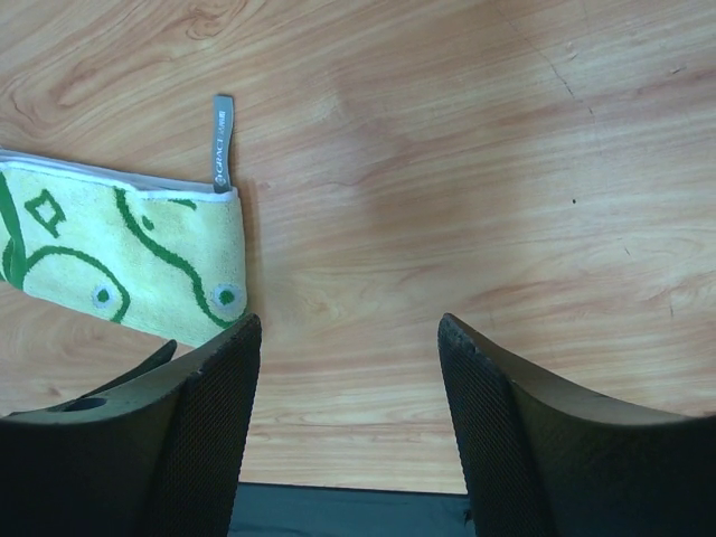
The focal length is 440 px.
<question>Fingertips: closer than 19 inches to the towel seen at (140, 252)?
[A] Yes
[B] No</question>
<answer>[A]</answer>
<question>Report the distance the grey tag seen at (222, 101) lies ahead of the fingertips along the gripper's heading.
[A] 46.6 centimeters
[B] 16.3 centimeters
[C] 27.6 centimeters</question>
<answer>[B]</answer>
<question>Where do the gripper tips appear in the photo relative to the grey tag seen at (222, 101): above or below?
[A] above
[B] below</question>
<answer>[B]</answer>
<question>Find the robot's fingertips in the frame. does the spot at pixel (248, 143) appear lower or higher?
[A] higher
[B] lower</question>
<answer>[A]</answer>
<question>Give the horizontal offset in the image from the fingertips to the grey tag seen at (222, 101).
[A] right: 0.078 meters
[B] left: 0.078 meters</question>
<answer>[B]</answer>
